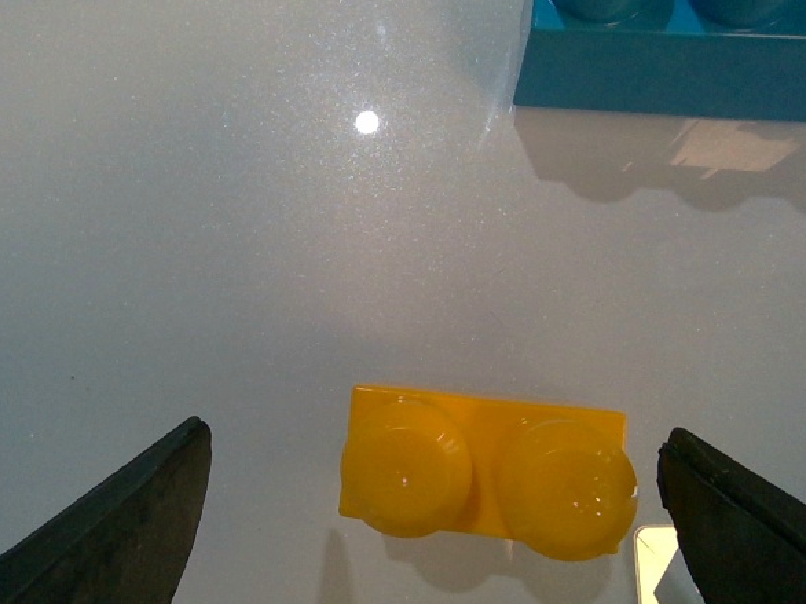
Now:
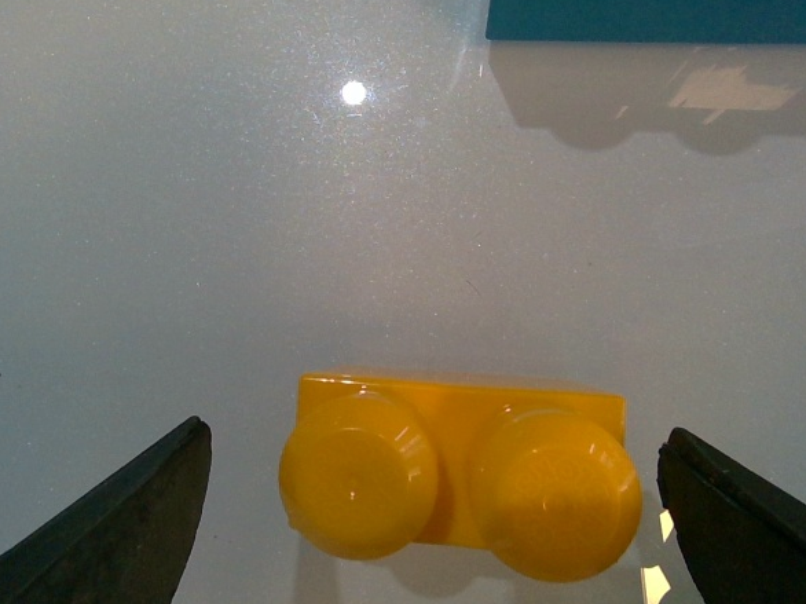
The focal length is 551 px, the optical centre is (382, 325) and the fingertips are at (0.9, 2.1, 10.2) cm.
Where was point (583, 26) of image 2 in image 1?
[598, 97]
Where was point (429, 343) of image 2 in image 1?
[453, 363]
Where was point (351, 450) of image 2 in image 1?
[402, 446]
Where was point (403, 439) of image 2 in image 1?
[444, 439]
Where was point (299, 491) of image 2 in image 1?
[358, 478]
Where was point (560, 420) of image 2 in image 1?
[572, 429]
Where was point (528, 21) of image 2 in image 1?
[552, 90]
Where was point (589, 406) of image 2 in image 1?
[596, 420]
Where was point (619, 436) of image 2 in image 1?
[621, 446]
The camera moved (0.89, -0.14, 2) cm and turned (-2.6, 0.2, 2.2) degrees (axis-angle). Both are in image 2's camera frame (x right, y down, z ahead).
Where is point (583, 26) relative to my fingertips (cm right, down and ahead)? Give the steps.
In image 1: (598, 97)
Lens distortion: small
Without the rotation = (598, 97) rotated by (2.6, -0.2, -2.2) degrees = (591, 59)
Shift in y = 59 - 26 = 33 px
Pixels from centre = 59 - 325 = -266 px
Depth = (focal length * move down - pixels from centre * move ahead) / shift = (551 * (-0.14) - (-266) * 2) / 33 = (-77.14 - (-532)) / 33 = 454.86 / 33 = 13.8 cm
Right of the camera = (x - centre x) * depth / focal length = (583 - 382) * 13.8 / 551 = 5.0 cm
Down from the camera = (y - centre y) * depth / focal length = (26 - 325) * 13.8 / 551 = -7.5 cm
Offset = (right, down, depth) - fingertips = (5.0, -7.5, 13.8) - (0.9, 2.1, 10.2) = (4.1, -9.6, 3.6) cm
Is that point where the fingertips would close? no
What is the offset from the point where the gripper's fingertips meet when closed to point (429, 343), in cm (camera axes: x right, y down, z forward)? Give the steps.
In image 1: (453, 363)
Lens distortion: small
Without the rotation = (453, 363) rotated by (2.6, -0.2, -2.2) degrees = (452, 335)
Shift in x = 452 - 429 = 23 px
Pixels from centre = 452 - 382 = 70 px
Depth = (focal length * move right - pixels from centre * move ahead) / shift = (551 * 0.89 - 70 * 2) / 23 = (490.39 - 140) / 23 = 350.39 / 23 = 15.2 cm
Right of the camera = (x - centre x) * depth / focal length = (429 - 382) * 15.2 / 551 = 1.3 cm
Down from the camera = (y - centre y) * depth / focal length = (343 - 325) * 15.2 / 551 = 0.5 cm
Offset = (right, down, depth) - fingertips = (1.3, 0.5, 15.2) - (0.9, 2.1, 10.2) = (0.4, -1.6, 5.0) cm
Is that point where the fingertips would close? no
